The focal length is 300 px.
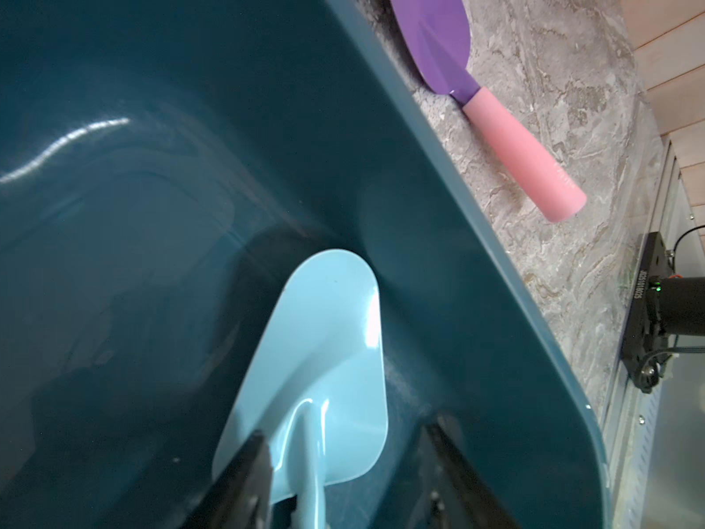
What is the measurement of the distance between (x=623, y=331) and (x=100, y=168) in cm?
46.5

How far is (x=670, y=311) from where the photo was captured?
0.349 m

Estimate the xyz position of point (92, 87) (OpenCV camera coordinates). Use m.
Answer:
(-0.072, -0.046, 0.082)

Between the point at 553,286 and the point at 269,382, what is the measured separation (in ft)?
0.828

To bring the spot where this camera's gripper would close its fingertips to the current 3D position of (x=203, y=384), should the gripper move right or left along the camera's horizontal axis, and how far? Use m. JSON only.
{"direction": "left", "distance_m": 0.050}

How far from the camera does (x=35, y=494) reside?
0.252 ft

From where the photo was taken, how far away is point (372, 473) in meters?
0.137

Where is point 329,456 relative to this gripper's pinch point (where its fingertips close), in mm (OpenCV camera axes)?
(-7, 17, 18)

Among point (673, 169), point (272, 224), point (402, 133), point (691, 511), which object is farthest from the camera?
point (673, 169)

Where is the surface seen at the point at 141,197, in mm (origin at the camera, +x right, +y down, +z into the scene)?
(-66, -19, 92)

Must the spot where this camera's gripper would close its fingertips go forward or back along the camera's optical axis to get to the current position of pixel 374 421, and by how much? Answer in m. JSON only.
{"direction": "forward", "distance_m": 0.024}

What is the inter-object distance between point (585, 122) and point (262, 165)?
0.365 meters

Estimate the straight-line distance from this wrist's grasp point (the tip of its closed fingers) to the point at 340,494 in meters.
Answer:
0.054

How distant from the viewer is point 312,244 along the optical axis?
12.3cm

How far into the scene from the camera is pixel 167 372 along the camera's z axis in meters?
0.095

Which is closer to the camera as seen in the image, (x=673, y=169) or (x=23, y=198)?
(x=23, y=198)

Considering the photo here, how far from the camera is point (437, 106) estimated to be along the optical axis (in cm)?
18.5

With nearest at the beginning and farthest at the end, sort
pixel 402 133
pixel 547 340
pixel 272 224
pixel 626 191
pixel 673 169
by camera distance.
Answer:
pixel 402 133
pixel 547 340
pixel 272 224
pixel 626 191
pixel 673 169

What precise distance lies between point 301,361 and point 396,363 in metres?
0.060

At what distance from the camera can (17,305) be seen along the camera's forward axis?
76 millimetres

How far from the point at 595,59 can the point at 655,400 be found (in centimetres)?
39.4

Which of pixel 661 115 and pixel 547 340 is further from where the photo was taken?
pixel 661 115

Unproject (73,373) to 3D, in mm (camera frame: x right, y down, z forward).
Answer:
(-80, 29, 82)

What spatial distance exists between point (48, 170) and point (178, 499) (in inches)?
3.97

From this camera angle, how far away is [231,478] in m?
0.069

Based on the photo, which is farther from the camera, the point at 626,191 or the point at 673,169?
the point at 673,169

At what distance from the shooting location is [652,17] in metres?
0.417
